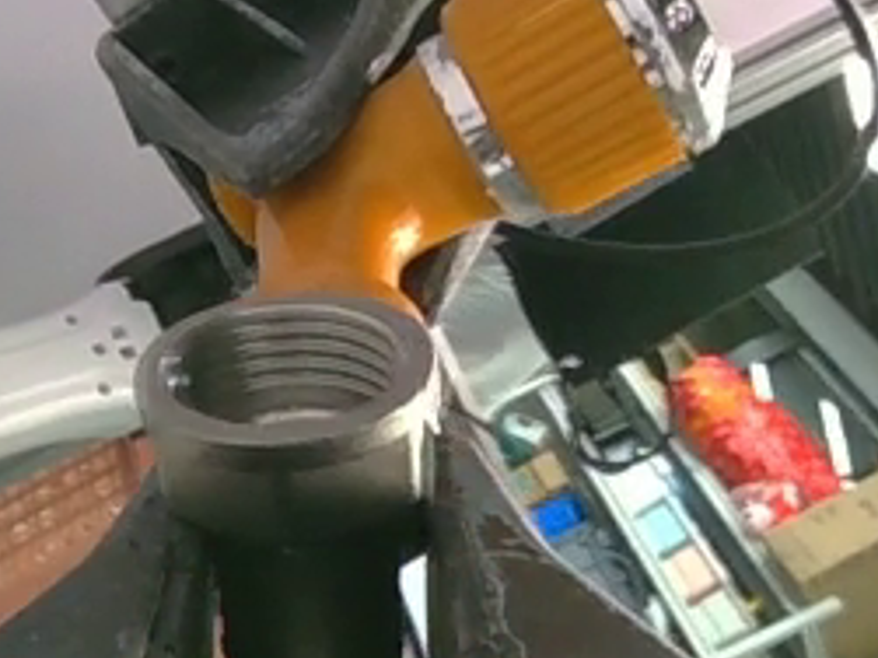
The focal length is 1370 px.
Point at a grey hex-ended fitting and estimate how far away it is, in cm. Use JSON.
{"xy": [278, 369], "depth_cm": 12.9}
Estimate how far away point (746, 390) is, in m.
4.73
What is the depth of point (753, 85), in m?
0.88
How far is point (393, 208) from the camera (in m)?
0.19
